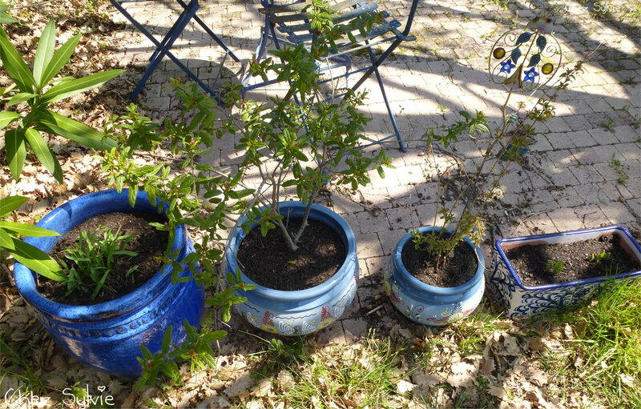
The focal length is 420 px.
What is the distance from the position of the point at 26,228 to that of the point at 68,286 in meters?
0.44

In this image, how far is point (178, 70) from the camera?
4762mm

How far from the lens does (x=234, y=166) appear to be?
149 inches

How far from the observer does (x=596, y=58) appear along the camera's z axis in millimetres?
5070

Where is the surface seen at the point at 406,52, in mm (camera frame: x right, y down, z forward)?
(1044, -1846, 5113)

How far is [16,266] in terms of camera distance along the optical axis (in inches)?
83.3

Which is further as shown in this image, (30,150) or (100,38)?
(100,38)

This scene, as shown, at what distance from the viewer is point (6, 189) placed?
3176 millimetres

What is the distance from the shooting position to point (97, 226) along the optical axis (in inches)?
98.3

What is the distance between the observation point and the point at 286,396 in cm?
245

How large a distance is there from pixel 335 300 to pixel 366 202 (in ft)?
4.39

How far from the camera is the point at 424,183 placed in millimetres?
3707

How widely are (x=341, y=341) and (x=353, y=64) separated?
334cm

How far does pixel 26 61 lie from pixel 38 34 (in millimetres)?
654

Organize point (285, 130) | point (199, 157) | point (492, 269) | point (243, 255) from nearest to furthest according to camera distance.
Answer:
point (285, 130) < point (243, 255) < point (492, 269) < point (199, 157)

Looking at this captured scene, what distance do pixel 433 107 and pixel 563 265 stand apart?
2175mm

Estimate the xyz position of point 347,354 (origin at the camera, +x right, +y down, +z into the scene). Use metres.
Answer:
(0.17, 0.95, 2.68)

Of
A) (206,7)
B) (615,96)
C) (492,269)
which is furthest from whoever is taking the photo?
(206,7)

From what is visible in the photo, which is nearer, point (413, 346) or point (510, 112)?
point (413, 346)

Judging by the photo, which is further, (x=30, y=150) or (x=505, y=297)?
(x=30, y=150)

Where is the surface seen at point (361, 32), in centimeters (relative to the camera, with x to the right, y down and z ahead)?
(20, -83, 203)

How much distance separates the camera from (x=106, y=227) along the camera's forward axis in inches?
97.9

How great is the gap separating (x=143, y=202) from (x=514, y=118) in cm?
227
